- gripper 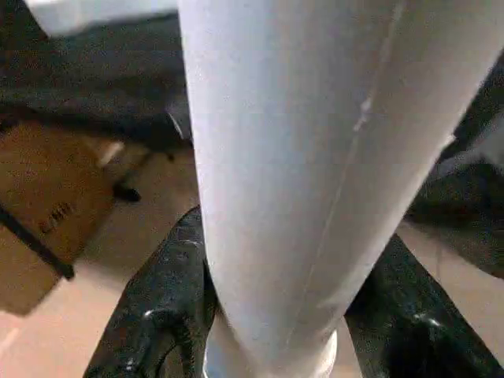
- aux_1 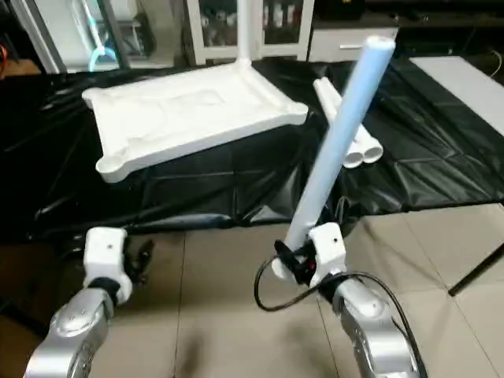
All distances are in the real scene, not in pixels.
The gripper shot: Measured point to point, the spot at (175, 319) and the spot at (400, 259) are six centimetres apart.
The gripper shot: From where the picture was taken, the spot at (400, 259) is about eight centimetres away.
